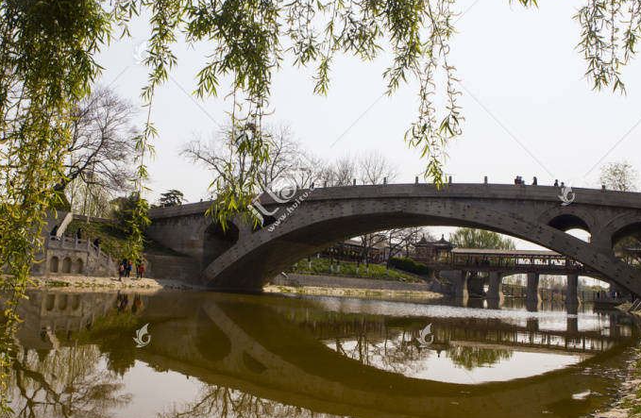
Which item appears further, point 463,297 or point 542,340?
point 463,297

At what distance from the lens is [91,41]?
2876 millimetres

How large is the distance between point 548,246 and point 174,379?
2075cm

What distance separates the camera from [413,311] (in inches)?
945

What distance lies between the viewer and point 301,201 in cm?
2968

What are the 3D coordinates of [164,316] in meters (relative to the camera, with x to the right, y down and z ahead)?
(-4.01, 2.77, 13.11)

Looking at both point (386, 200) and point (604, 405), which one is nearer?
point (604, 405)

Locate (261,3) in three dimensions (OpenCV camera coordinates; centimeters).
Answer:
(-38, -133, 328)

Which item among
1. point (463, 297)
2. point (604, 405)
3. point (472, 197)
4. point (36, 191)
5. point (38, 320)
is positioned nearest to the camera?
point (36, 191)

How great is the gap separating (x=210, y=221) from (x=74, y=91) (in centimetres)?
2957

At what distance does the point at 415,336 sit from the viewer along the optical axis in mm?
13215

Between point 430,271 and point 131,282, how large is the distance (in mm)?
44226

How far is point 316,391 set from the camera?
6314mm

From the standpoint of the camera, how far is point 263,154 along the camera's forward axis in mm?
2799

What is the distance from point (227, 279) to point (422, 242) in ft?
120

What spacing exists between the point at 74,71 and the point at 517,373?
28.1ft

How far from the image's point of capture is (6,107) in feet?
8.66

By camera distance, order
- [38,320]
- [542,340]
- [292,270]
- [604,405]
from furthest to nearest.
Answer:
[292,270]
[542,340]
[38,320]
[604,405]

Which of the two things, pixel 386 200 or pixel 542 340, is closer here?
pixel 542 340

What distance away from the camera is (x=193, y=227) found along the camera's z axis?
3427 centimetres

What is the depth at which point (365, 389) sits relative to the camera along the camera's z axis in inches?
261

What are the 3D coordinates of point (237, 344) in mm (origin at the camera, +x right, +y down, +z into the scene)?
(-1535, 2497, 9481)

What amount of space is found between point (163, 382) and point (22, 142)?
411cm
